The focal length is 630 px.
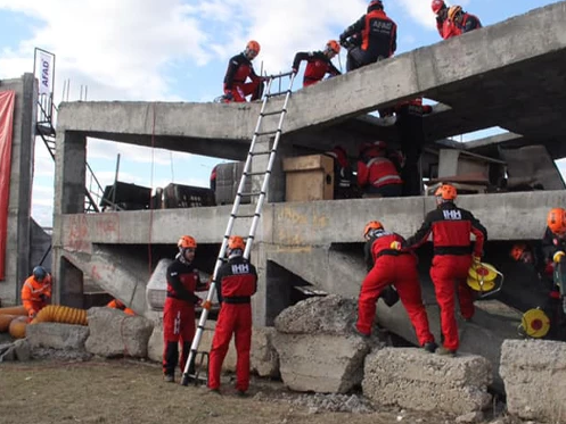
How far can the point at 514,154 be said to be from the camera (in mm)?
9591

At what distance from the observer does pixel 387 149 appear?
1096cm

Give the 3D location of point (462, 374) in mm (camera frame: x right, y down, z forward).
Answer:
(1878, 1699, 6593)

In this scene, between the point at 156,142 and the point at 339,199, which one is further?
the point at 156,142

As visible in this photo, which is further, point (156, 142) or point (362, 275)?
point (156, 142)

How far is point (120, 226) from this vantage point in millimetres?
12262

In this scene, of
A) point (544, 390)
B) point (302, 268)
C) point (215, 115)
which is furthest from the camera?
point (215, 115)

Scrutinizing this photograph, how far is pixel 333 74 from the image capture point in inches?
474

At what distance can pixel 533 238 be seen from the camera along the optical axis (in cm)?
742

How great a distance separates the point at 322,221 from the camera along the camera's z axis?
30.6 ft

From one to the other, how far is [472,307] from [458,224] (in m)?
1.21

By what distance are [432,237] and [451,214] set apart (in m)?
0.56

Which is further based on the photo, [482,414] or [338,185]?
[338,185]

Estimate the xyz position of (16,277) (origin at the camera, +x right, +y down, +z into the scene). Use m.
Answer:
(-6.97, 1.73, 16.70)

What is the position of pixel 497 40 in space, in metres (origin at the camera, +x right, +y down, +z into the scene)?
(2.69, -2.16, 7.92)

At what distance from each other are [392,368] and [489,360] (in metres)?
1.09

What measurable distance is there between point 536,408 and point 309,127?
5.49 meters

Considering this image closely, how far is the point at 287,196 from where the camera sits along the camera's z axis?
1030 centimetres

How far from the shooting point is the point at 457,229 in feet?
23.8

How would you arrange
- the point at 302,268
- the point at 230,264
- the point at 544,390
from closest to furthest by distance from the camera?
the point at 544,390
the point at 230,264
the point at 302,268

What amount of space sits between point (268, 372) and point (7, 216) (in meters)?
10.9

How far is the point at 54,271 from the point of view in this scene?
529 inches

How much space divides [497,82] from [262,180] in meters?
3.94
